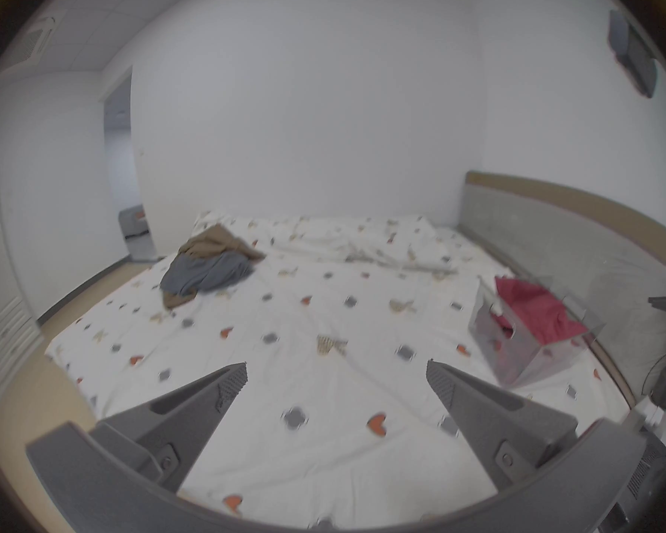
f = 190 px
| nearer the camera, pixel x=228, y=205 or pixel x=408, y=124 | pixel x=408, y=124 |
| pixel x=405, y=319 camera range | 51 centimetres |
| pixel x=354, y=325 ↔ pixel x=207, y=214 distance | 147 centimetres |
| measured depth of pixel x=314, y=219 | 131 centimetres |
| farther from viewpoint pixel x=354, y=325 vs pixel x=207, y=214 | pixel x=207, y=214 |
